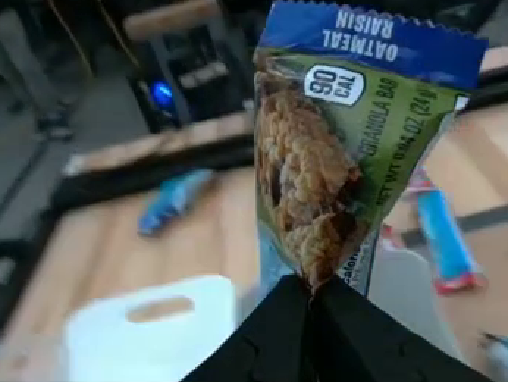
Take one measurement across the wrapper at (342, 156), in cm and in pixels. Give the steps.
Actual size ≈ 5.6 cm
Opposite edges: (308, 284), (380, 14)
Size in the image = √((380 − 308)² + (284 − 14)²) = 279 px
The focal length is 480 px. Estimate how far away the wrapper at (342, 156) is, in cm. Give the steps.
Distance = focal length × actual size / size in the image = 480 × 5.6 / 279 = 9.6 cm
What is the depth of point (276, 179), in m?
0.102
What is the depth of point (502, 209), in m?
0.475
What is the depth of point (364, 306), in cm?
8.6
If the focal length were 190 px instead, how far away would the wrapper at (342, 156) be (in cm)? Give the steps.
Distance = focal length × actual size / size in the image = 190 × 5.6 / 279 = 3.8 cm
